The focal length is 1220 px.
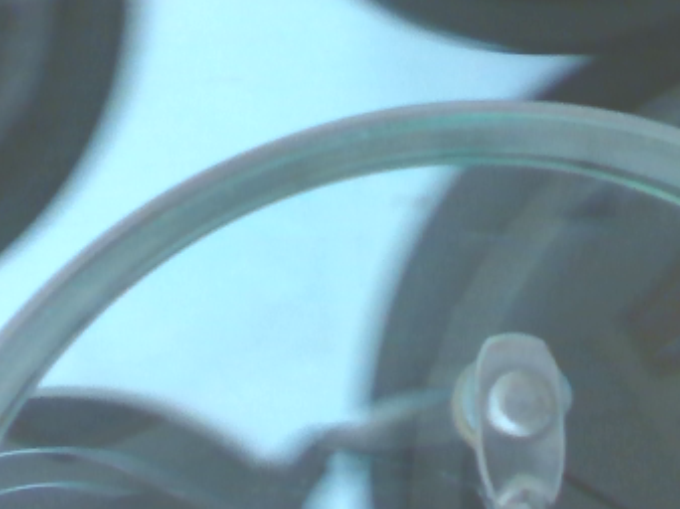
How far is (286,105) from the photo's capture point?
35.0 cm

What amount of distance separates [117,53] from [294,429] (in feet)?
0.392

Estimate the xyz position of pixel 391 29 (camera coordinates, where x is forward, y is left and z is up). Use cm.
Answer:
(35.2, -1.5, 6.5)

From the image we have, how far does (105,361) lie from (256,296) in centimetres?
4.7

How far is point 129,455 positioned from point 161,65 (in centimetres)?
11.2

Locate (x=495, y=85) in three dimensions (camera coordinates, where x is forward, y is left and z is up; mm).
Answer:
(353, -44, 48)

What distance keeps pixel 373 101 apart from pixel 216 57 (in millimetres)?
47

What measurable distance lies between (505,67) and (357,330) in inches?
3.41

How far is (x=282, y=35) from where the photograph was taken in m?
0.351

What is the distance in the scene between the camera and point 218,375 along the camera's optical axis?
346 mm

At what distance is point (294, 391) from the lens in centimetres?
34.6

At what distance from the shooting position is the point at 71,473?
0.334 metres

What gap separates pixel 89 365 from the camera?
1.130 feet

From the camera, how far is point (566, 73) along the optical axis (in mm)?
350

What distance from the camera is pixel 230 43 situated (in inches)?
13.80

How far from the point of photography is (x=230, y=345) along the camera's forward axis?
0.346 metres

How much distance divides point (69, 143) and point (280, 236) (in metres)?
0.067

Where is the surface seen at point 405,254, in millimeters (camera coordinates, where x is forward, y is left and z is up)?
(346, -18, 0)
